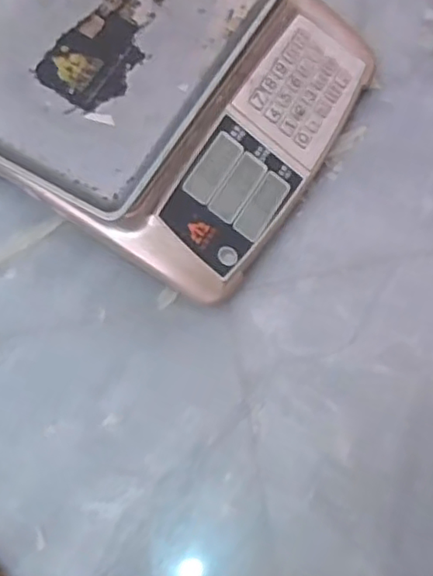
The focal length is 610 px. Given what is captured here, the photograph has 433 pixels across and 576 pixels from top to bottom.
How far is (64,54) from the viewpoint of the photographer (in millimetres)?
637

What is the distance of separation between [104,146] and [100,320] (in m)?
0.17

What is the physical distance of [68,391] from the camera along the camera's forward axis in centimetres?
62.8

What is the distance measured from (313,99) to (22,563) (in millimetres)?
529

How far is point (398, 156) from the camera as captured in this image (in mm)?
654

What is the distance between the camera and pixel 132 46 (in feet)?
2.07

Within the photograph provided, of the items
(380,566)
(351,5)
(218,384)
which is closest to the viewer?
(380,566)

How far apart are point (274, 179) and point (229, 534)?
0.35 m

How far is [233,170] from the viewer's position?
2.040 ft

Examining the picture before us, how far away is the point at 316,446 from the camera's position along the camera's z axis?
0.57 metres

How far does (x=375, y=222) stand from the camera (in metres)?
0.63

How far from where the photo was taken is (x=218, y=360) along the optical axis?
621mm

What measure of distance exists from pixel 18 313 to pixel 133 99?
244 millimetres

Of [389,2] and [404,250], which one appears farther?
[389,2]

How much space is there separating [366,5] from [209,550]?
630mm

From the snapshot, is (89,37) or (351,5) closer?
(89,37)

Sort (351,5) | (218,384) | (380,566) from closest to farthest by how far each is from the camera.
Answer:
1. (380,566)
2. (218,384)
3. (351,5)

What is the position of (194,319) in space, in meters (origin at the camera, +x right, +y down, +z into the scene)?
(-0.019, 0.034, 0.640)

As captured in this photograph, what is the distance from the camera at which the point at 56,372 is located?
637 mm

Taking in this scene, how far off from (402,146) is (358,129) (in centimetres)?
5.3

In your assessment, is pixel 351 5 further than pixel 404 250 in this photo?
Yes

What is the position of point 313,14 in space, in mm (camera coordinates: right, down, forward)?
(105, -287, 654)

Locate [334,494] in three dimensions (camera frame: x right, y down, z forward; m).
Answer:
(0.112, 0.196, 0.557)
